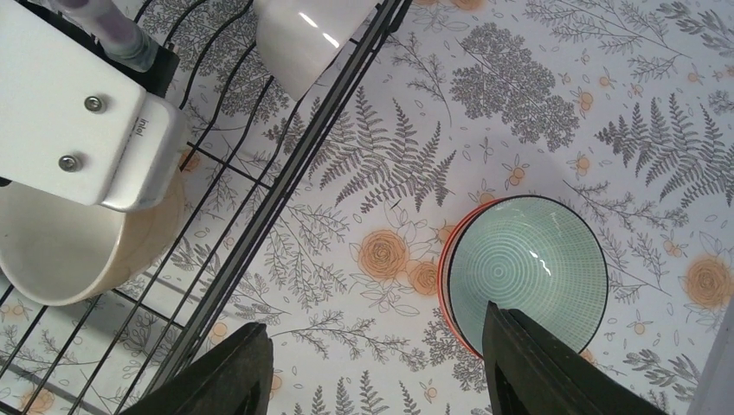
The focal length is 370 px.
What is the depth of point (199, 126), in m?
0.295
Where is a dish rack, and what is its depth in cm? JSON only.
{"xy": [177, 347], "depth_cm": 14.1}
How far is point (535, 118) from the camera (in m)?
0.323
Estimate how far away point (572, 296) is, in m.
0.260
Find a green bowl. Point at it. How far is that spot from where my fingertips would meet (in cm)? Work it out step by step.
Where the fingertips would meet: at (376, 342), depth ~ 9.5 cm
Green bowl: at (528, 264), depth ~ 28.1 cm
Ahead = object depth - fingertip depth = 28.1 - 9.5 = 18.6 cm
Right of the fingertips ~ 11.9 cm
Down from the fingertips ~ 0.7 cm
Total distance = sqrt(ahead**2 + right**2 + down**2) = sqrt(18.6**2 + 11.9**2 + 0.7**2) = 22.1 cm
